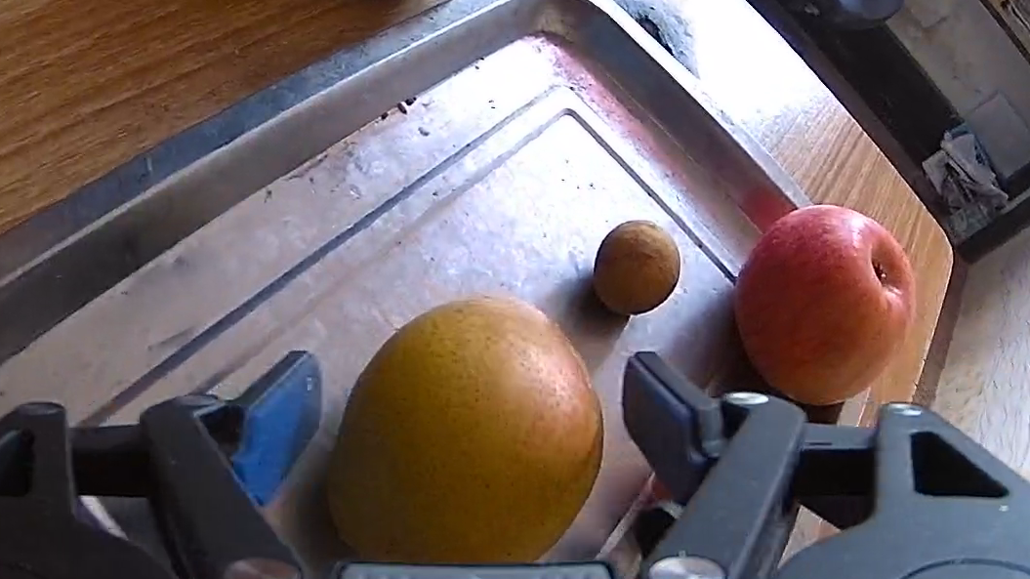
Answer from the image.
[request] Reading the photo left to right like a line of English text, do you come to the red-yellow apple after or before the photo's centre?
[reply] After.
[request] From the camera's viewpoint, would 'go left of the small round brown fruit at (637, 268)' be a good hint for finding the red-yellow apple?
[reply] No.
